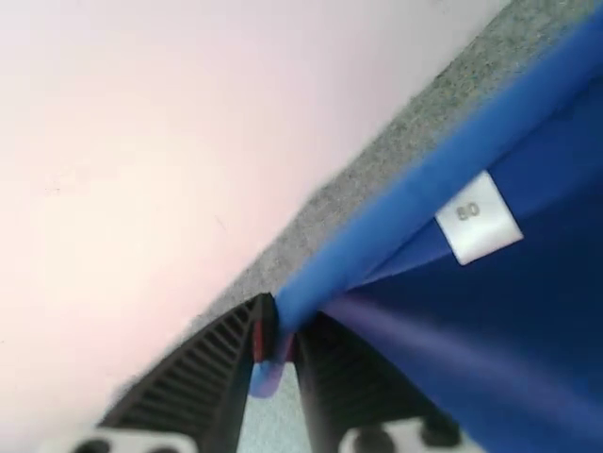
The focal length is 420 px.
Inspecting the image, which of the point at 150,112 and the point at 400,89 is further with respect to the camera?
the point at 400,89

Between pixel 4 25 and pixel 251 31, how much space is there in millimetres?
143

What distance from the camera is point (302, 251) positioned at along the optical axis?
1.143ft

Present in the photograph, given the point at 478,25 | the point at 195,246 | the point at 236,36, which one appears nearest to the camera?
the point at 236,36

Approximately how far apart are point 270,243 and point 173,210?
88mm

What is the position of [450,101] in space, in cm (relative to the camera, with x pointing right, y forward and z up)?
(10.2, 29.0, 8.5)

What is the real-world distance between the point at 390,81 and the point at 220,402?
27.5 cm

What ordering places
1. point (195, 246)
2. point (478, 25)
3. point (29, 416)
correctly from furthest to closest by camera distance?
point (29, 416), point (195, 246), point (478, 25)

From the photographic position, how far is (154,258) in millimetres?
374

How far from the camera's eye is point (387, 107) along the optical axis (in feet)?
1.07

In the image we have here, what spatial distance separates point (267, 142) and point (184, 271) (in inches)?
5.90

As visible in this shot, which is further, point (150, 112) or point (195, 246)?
point (195, 246)

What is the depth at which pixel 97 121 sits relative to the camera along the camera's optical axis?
0.28 metres

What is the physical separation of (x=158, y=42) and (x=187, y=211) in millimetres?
132

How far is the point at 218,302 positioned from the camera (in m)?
0.41

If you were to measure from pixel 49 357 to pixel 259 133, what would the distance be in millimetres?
333

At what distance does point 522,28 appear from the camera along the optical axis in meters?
0.27

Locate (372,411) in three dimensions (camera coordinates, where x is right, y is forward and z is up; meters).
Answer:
(0.014, 0.084, -0.036)

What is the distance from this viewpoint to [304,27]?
26.9 centimetres

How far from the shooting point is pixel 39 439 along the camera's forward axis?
1.776ft

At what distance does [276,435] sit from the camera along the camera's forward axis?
0.32 m

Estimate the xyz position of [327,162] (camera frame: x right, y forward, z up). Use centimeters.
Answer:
(2.2, 34.4, 5.2)

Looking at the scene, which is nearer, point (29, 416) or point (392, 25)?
point (392, 25)
